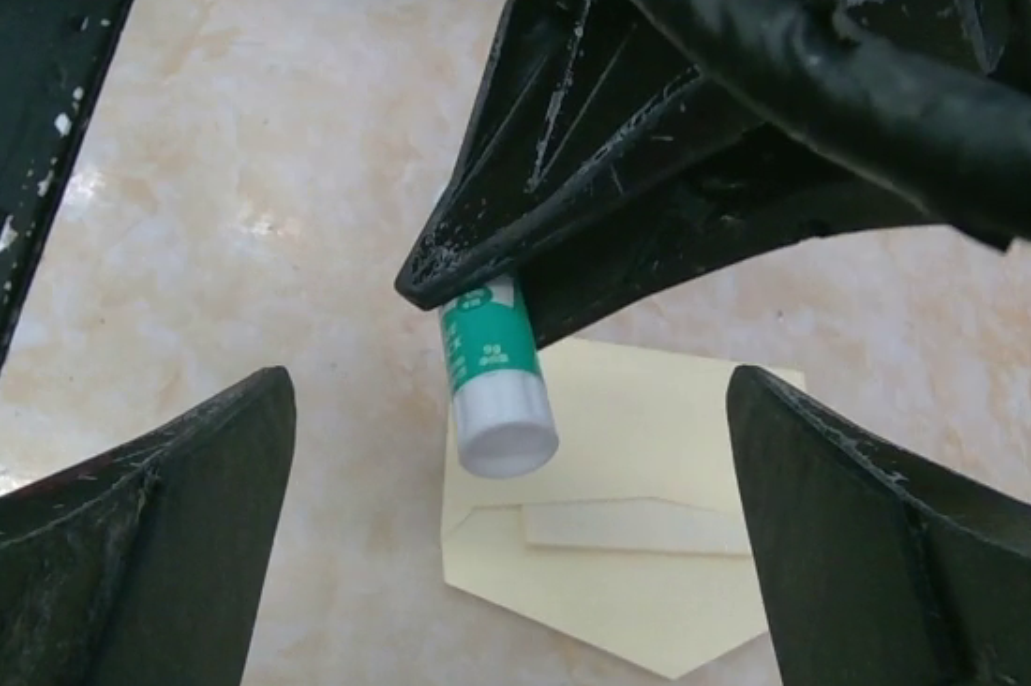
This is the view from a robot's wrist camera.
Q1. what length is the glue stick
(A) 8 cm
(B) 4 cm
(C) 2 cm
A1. (B)

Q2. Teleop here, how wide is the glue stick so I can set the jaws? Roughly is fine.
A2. 2 cm

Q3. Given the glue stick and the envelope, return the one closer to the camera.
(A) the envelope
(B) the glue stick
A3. (B)

